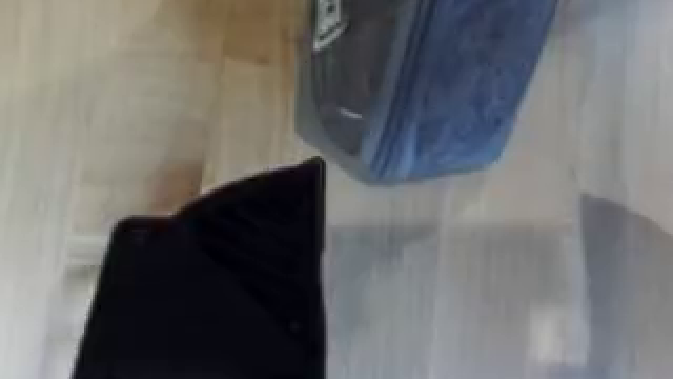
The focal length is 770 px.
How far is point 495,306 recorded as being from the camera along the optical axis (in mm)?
286

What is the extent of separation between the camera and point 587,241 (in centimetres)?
28.9

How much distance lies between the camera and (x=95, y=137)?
0.966 ft

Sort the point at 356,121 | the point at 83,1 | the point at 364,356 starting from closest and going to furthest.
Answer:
the point at 356,121 → the point at 364,356 → the point at 83,1

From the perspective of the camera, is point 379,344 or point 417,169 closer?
point 417,169

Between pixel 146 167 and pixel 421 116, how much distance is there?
121 mm

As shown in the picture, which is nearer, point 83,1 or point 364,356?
point 364,356

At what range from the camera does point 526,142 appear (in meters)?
0.29

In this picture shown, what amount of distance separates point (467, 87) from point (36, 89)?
0.17 meters

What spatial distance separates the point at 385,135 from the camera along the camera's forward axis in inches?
8.94

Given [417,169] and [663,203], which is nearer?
[417,169]

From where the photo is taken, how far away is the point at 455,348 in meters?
0.28

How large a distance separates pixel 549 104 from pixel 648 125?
0.126ft

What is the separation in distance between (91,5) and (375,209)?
14.0 cm

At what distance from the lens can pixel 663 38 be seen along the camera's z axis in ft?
0.99

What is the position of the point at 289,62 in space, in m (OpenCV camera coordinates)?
(-0.019, -0.050, 0.299)

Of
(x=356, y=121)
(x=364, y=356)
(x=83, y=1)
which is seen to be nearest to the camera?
(x=356, y=121)

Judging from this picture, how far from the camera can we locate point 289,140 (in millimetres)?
294

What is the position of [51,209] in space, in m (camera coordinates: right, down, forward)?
(-0.108, 0.007, 0.291)

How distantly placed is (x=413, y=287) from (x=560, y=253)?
57mm

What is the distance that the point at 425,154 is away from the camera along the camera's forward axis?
234 millimetres

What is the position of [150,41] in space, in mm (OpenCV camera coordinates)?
(-74, -59, 300)

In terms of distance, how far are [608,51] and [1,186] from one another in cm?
24.2
